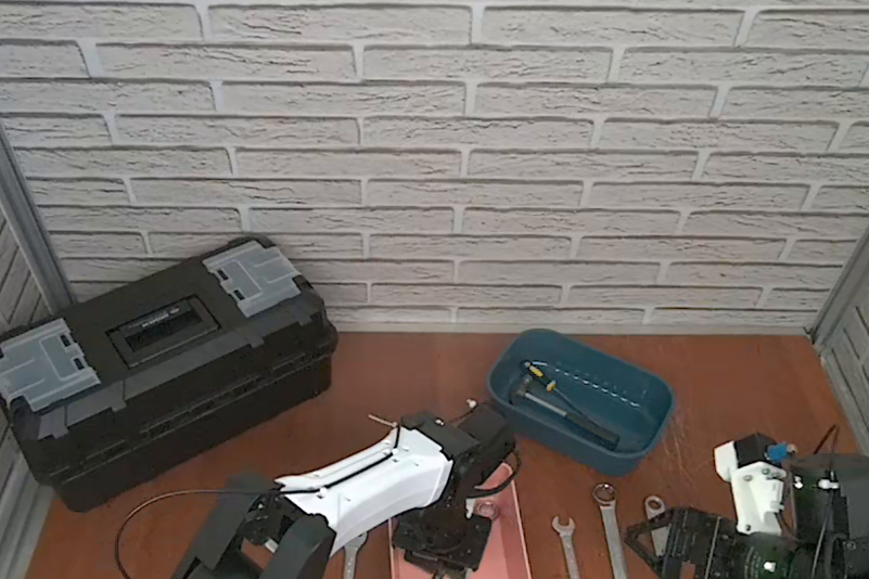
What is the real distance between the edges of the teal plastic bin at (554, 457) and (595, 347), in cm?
19.2
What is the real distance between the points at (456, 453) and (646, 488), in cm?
44.3
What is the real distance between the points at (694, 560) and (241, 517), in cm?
38.4
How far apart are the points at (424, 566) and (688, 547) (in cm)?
30.7
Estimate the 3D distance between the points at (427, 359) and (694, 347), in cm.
41.6
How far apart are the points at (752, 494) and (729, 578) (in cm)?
8.1
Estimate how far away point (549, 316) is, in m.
1.258
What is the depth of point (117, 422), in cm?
92.2
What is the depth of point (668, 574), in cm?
67.0
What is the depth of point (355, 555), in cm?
97.9
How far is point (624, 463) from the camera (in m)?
1.072
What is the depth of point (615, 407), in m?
1.139
